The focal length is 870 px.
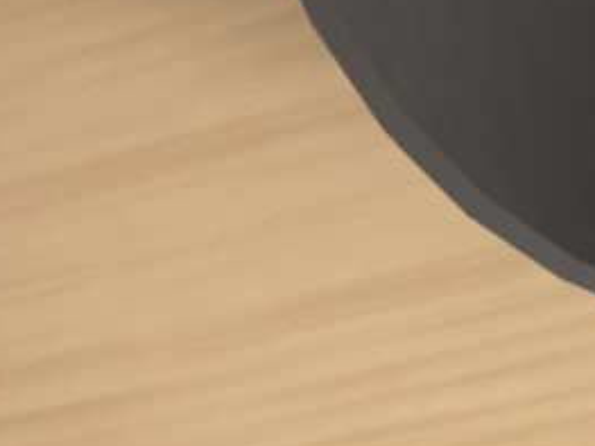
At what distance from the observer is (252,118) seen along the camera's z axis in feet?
0.49

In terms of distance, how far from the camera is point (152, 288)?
158mm

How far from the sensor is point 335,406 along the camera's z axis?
0.551 feet

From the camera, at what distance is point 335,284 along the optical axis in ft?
0.52

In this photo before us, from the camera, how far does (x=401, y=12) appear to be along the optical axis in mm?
113

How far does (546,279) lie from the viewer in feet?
0.53

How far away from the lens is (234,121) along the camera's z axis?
0.490 feet

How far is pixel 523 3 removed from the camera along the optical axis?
0.13 meters
